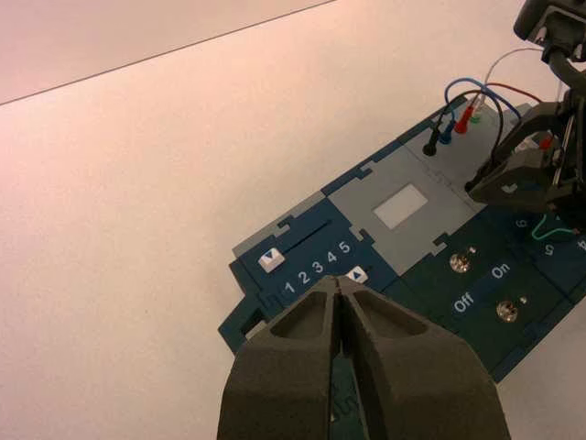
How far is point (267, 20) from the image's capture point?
0.596 metres

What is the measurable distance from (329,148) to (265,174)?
0.086 m

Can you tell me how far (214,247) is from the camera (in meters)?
0.438

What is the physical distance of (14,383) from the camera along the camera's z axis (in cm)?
38.3

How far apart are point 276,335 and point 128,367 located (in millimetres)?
353

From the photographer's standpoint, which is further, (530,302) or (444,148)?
(444,148)

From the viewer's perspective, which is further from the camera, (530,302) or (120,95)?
(120,95)

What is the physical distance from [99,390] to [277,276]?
0.207m

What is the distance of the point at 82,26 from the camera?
50.2cm

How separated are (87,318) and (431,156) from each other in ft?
1.251

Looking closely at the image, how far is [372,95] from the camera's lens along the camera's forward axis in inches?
20.88

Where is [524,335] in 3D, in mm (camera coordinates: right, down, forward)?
(184, 93, 305)

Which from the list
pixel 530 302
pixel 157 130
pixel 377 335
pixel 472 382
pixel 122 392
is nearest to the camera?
pixel 472 382

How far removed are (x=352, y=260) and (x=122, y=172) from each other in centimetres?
31.0

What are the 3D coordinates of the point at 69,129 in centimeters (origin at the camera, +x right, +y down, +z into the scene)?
(-28.6, -11.6, 51.9)

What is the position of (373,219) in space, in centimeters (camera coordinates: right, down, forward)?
(7.3, 0.0, 35.6)

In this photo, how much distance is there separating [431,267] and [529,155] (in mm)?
117

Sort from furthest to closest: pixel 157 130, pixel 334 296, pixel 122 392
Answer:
pixel 157 130 > pixel 122 392 > pixel 334 296

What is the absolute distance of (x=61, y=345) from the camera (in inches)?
15.65

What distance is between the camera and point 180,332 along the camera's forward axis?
39.5 centimetres

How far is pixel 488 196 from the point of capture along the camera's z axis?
0.318m

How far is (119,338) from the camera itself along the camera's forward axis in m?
0.398

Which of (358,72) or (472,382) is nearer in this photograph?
(472,382)
